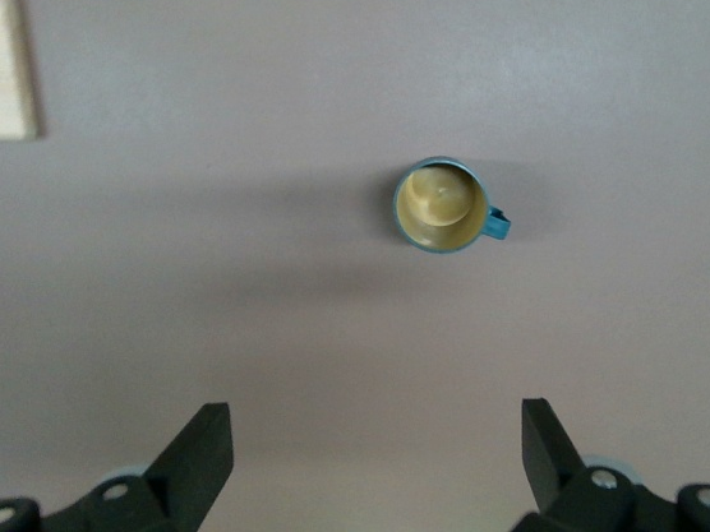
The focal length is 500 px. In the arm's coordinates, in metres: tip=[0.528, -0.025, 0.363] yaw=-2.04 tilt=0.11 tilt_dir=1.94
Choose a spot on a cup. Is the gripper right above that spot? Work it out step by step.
Cup: pixel (441, 206)
Going straight down, the gripper lands at: (424, 216)
Gap right in the image ≈ 0.017 m
Gap up in the image ≈ 0.011 m
Image right, in the arm's axes = (cos(yaw), sin(yaw)) = (cos(-2.04), sin(-2.04)) = (-0.452, -0.892)
Image up, in the arm's axes = (-sin(yaw), cos(yaw)) = (0.892, -0.452)
Move = gap right × image right + gap up × image up = 0.017 × (-0.452, -0.892) + 0.011 × (0.892, -0.452) = (0.002, -0.020) m
Target = tip + move = (0.528, -0.025) + (0.002, -0.020) = (0.530, -0.045) m
Distance to move = √(0.002² + (-0.020)²) = 0.02010 m
Lined up (within 0.02 m)? 0.02010 ≥ 0.02, so no
